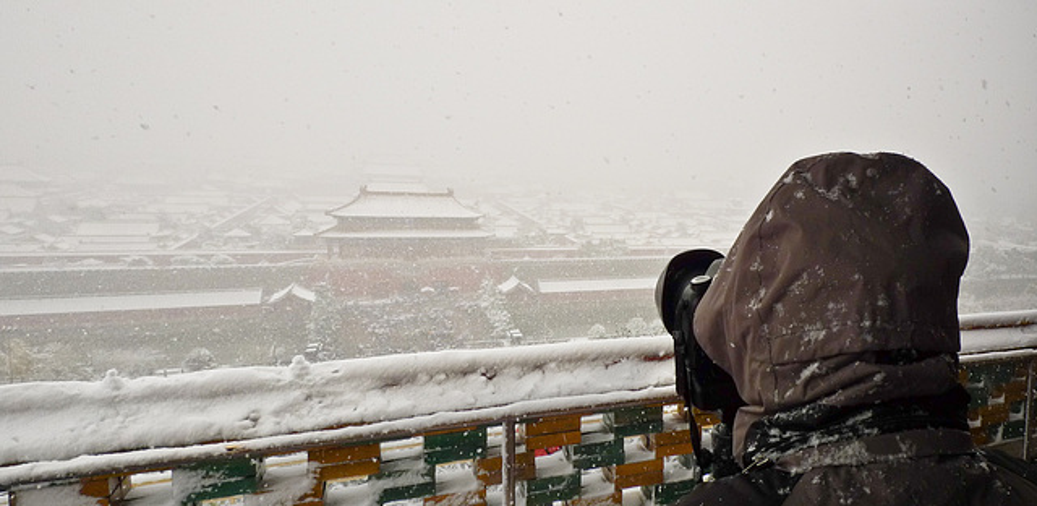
### What distance separates the railing post seen at <1029, 409> from the camera?
A. 4.7 ft
B. 3.3 ft
C. 2.3 ft
A

